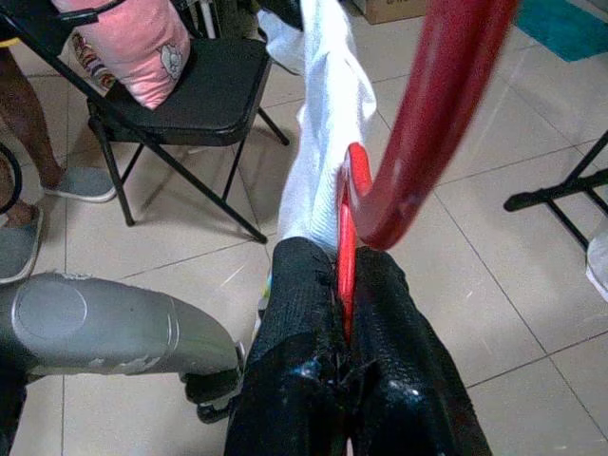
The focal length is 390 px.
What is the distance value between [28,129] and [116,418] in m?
0.83

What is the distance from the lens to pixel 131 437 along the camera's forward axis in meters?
0.83

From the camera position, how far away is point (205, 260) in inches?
43.24

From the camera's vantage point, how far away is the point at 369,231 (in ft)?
0.20

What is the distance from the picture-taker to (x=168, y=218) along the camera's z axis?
119.3 cm

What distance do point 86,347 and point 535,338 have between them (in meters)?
0.93

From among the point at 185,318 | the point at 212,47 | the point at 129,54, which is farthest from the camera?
the point at 212,47

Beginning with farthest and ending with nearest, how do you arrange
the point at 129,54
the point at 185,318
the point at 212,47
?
the point at 212,47
the point at 129,54
the point at 185,318

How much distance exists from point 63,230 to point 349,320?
1339 millimetres

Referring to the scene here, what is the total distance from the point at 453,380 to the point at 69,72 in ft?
2.91

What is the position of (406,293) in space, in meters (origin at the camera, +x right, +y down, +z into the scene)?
(0.020, 0.013, 0.073)

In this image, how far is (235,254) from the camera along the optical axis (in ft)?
3.63

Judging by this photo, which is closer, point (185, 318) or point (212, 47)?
point (185, 318)

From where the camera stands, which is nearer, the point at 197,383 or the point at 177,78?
the point at 197,383

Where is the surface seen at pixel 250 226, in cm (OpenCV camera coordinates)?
(-14.5, 0.9, 108.0)

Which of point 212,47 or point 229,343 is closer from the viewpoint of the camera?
point 229,343

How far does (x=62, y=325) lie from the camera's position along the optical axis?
34.1 cm

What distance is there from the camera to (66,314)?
347 millimetres

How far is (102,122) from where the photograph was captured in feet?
2.82

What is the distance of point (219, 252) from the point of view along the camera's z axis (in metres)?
1.11

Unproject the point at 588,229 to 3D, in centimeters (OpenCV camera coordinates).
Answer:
(78.5, 1.6, 105.4)

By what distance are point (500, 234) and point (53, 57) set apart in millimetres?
1106

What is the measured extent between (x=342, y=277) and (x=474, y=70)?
1.66 inches
